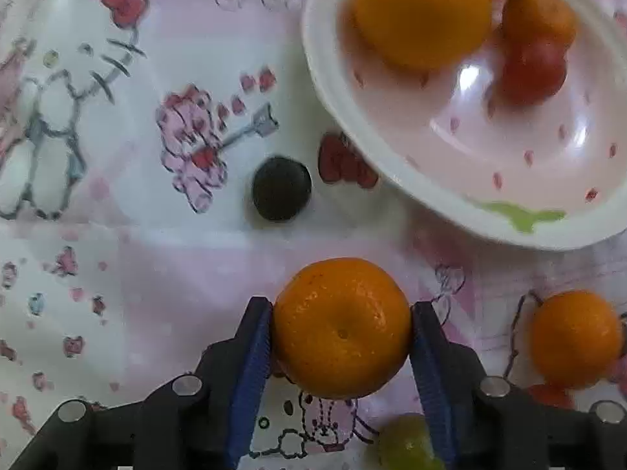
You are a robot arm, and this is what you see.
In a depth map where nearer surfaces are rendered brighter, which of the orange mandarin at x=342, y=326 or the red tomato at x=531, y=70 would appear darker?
the red tomato

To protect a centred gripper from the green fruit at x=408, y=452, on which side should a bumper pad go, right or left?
right

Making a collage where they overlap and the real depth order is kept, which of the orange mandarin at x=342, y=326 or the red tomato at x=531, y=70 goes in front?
the orange mandarin

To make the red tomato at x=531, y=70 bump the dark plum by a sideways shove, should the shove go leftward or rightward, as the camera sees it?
leftward

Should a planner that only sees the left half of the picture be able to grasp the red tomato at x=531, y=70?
no

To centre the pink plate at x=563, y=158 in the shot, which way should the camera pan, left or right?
right

